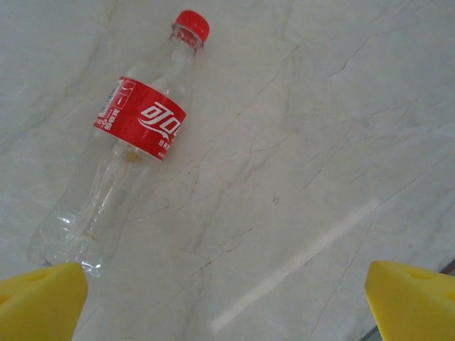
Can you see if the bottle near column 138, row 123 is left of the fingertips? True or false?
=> True
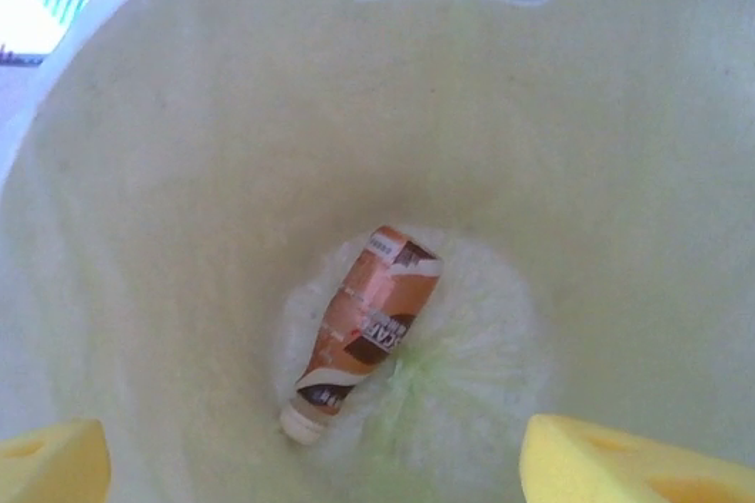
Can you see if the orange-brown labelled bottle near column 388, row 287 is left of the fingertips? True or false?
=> False
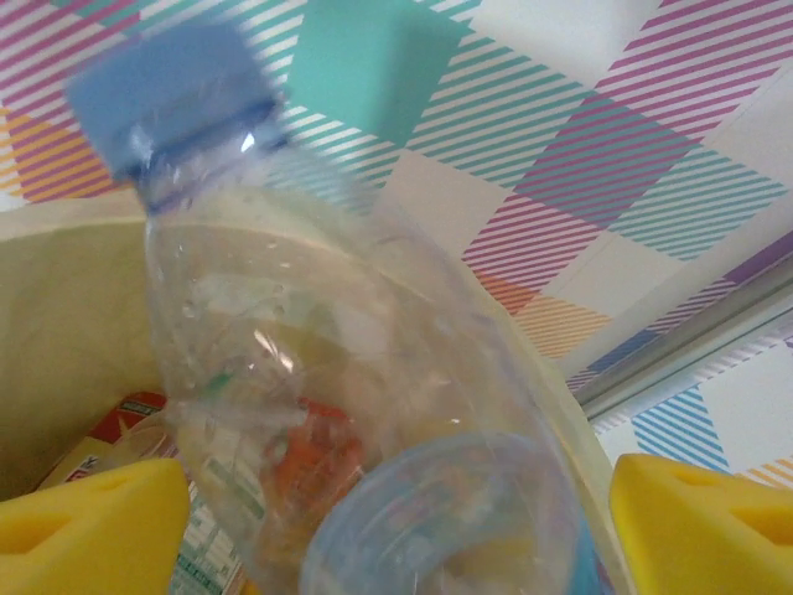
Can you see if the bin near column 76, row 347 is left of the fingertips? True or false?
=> True
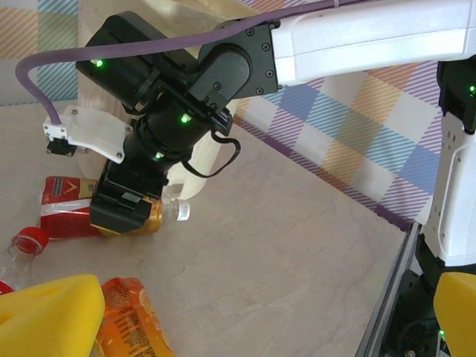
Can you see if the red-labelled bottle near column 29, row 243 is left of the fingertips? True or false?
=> True
